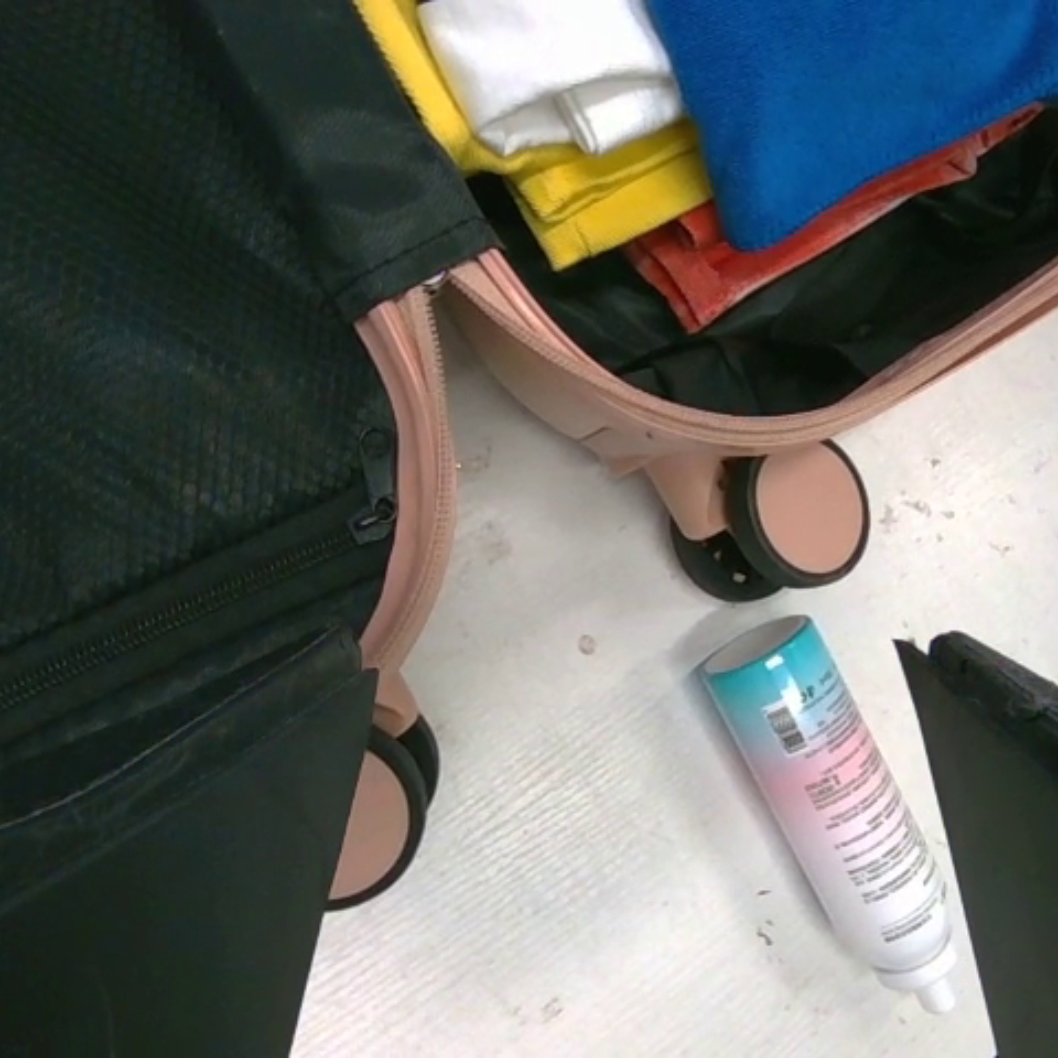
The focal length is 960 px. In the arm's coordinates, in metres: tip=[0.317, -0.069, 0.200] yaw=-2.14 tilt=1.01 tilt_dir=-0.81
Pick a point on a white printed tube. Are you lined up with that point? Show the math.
White printed tube: pixel (772, 677)
Going straight down, the gripper lands at: (467, 633)
Offset right in the image ~ 0.095 m
Offset up in the image ~ -0.014 m
Image right, in the arm's axes = (cos(yaw), sin(yaw)) = (cos(-2.14), sin(-2.14)) = (-0.539, -0.842)
Image up, in the arm's axes = (-sin(yaw), cos(yaw)) = (0.842, -0.539)
Move = offset right * image right + offset up * image up = 0.095 * (-0.539, -0.842) + (-0.014) * (0.842, -0.539) = (-0.063, -0.072) m
Goal = tip + move = (0.317, -0.069) + (-0.063, -0.072) = (0.254, -0.141) m
Distance to move = sqrt((-0.063)**2 + (-0.072)**2) = 0.096 m
Lined up (within 0.02 m)? 0.096 >= 0.02, so no
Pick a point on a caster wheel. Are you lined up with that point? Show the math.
Caster wheel: pixel (384, 836)
Going straight down, the gripper lands at: (467, 633)
Offset right in the image ~ -0.030 m
Offset up in the image ~ -0.056 m
Image right, in the arm's axes = (cos(yaw), sin(yaw)) = (cos(-2.14), sin(-2.14)) = (-0.539, -0.842)
Image up, in the arm's axes = (-sin(yaw), cos(yaw)) = (0.842, -0.539)
Move = offset right * image right + offset up * image up = -0.030 * (-0.539, -0.842) + (-0.056) * (0.842, -0.539) = (-0.031, 0.055) m
Goal = tip + move = (0.317, -0.069) + (-0.031, 0.055) = (0.286, -0.014) m
Distance to move = sqrt((-0.031)**2 + 0.055**2) = 0.063 m
Lined up (within 0.02 m)? 0.063 >= 0.02, so no
